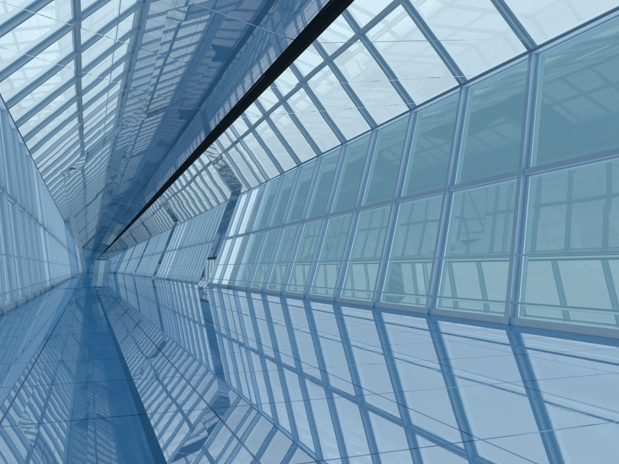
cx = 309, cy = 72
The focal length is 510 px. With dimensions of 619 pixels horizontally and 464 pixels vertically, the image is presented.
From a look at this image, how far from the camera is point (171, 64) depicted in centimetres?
837

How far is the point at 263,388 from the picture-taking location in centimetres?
324

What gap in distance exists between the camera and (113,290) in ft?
57.8

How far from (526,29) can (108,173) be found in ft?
51.5

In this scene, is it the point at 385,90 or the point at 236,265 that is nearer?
the point at 385,90

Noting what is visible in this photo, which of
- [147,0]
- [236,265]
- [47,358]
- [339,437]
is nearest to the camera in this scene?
[339,437]

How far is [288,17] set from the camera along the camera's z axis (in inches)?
248

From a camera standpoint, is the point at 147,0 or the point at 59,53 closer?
the point at 147,0

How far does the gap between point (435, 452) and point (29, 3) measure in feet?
24.2

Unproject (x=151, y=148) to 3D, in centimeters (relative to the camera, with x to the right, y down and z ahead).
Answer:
(-430, 208, 1391)

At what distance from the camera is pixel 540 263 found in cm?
4454

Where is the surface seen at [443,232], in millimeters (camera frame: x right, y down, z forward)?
(2551, 3031, 9707)

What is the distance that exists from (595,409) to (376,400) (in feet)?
3.90

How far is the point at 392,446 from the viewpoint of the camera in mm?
2179

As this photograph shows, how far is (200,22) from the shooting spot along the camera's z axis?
684 centimetres

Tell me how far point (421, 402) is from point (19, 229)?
1218 cm

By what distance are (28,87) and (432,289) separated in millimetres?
9137

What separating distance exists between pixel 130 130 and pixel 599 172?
50263 mm

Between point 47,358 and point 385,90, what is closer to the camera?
point 47,358

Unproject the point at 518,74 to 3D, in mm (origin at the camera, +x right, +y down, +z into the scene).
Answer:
(21329, 144, 52116)

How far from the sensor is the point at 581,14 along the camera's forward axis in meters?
7.78

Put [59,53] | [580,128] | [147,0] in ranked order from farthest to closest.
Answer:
[580,128]
[59,53]
[147,0]

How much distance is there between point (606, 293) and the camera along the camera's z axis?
45.6 m
